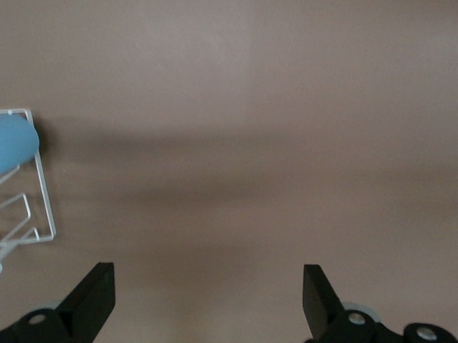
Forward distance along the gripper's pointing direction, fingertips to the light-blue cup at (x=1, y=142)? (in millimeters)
264 mm
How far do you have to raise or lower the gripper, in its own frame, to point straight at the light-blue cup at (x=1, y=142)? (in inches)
2 in up
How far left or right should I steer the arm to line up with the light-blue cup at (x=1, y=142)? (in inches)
12 in to the left
